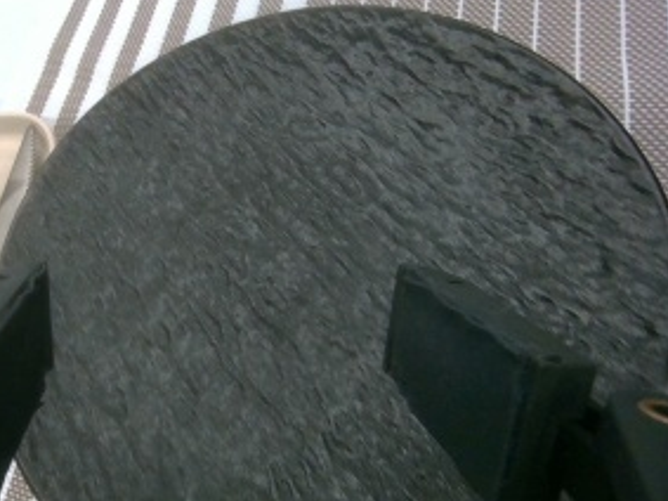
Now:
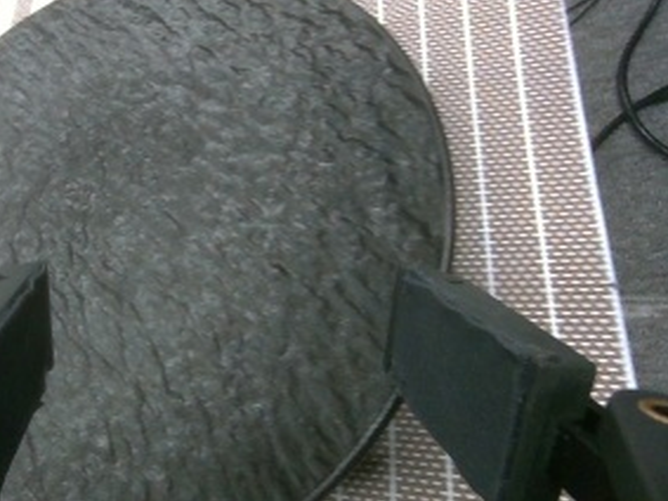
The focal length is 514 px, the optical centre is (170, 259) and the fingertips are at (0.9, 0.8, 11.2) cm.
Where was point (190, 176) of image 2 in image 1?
[363, 223]
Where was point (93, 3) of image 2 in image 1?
[271, 34]
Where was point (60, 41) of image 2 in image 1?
[230, 66]
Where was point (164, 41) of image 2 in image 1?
[343, 82]
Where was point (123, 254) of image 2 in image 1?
[286, 291]
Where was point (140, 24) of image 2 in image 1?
[320, 62]
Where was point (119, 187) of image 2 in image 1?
[284, 223]
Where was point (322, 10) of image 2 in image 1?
[532, 80]
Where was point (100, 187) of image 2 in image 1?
[263, 219]
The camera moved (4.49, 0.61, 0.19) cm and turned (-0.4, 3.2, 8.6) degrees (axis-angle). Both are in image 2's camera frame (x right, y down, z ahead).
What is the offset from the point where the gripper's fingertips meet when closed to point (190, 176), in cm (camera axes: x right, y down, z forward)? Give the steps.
Same point in image 1: (363, 223)
Lens distortion: small
Corrected for the turn = (363, 223) rotated by (0.4, -3.2, -8.6) degrees = (323, 194)
Disparity in x = 323 - 190 = 133 px
Pixels from centre = 323 - 170 = 153 px
Depth = (focal length * move right - pixels from centre * move ahead) / disparity = (514 * 4.49 - 153 * 0.19) / 133 = (2307.86 - 29.07) / 133 = 2278.79 / 133 = 17.1 cm
Right of the camera = (x - centre x) * depth / focal length = (190 - 170) * 17.1 / 514 = 0.7 cm
Down from the camera = (y - centre y) * depth / focal length = (176 - 259) * 17.1 / 514 = -2.8 cm
Offset = (right, down, depth) - fingertips = (0.7, -2.8, 17.1) - (0.9, 0.8, 11.2) = (-0.2, -3.6, 5.9) cm
Between the fingers? no
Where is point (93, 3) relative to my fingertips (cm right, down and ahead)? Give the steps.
Same point in image 1: (271, 34)
Lens distortion: small
Corrected for the turn = (271, 34) rotated by (0.4, -3.2, -8.6) degrees = (207, 21)
Disparity in x = 207 - 93 = 114 px
Pixels from centre = 207 - 170 = 37 px
Depth = (focal length * move right - pixels from centre * move ahead) / disparity = (514 * 4.49 - 37 * 0.19) / 114 = (2307.86 - 7.03) / 114 = 2300.83 / 114 = 20.2 cm
Right of the camera = (x - centre x) * depth / focal length = (93 - 170) * 20.2 / 514 = -3.0 cm
Down from the camera = (y - centre y) * depth / focal length = (3 - 259) * 20.2 / 514 = -10.1 cm
Offset = (right, down, depth) - fingertips = (-3.0, -10.1, 20.2) - (0.9, 0.8, 11.2) = (-3.9, -10.9, 9.0) cm
Between the fingers? no
